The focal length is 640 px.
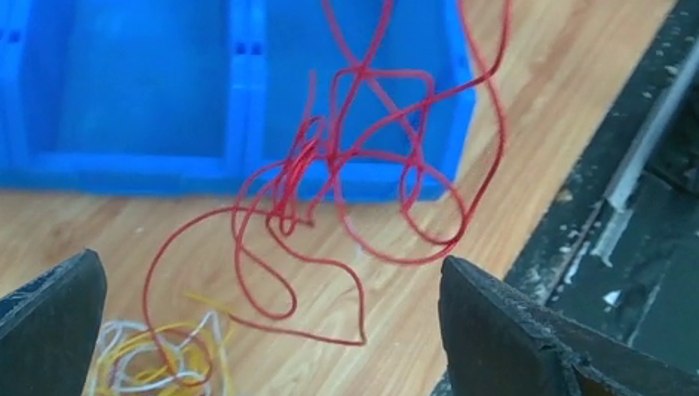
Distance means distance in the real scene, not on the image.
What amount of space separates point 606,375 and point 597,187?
51.8 centimetres

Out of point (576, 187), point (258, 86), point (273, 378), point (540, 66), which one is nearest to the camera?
point (258, 86)

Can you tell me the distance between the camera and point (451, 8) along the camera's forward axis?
46.8 centimetres

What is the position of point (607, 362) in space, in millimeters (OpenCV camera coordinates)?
(35, 23, 93)

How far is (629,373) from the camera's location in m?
0.09

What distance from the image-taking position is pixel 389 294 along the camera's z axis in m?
0.48

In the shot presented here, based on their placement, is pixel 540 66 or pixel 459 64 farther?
pixel 540 66

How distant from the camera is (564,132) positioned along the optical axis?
58.8 cm

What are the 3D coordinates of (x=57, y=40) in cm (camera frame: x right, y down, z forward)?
(-22.3, -12.0, 46.4)

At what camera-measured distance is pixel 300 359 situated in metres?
0.45

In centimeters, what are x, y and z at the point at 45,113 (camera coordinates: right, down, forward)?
(-21.7, -6.0, 43.4)

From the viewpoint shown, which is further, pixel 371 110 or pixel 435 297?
pixel 371 110

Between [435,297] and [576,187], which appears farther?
[576,187]

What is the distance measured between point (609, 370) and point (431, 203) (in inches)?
17.22

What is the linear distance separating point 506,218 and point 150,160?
0.939 feet

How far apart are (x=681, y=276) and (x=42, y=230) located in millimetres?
497

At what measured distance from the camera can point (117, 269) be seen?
0.44m

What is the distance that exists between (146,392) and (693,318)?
1.373 ft

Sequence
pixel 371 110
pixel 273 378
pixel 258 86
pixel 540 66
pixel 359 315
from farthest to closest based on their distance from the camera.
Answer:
pixel 540 66
pixel 371 110
pixel 359 315
pixel 273 378
pixel 258 86

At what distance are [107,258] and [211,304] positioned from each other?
82 mm

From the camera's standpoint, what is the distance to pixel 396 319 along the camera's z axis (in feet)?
1.57

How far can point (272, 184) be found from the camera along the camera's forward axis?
0.47 meters

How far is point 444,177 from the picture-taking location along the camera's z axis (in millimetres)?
468
